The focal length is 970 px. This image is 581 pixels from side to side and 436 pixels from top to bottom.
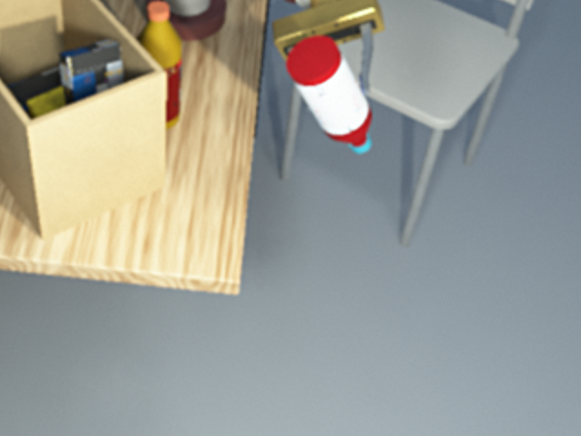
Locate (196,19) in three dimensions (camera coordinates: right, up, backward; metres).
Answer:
(-0.159, 0.338, -1.626)

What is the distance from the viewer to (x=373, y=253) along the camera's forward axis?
2583mm

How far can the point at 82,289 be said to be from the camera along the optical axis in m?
2.40

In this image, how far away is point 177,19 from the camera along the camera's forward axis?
1.62 m

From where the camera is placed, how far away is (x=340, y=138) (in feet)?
4.33

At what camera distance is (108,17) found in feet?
4.32

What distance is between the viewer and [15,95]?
141.7 centimetres

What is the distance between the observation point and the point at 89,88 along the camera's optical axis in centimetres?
129.0

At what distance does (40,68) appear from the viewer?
150.4 centimetres
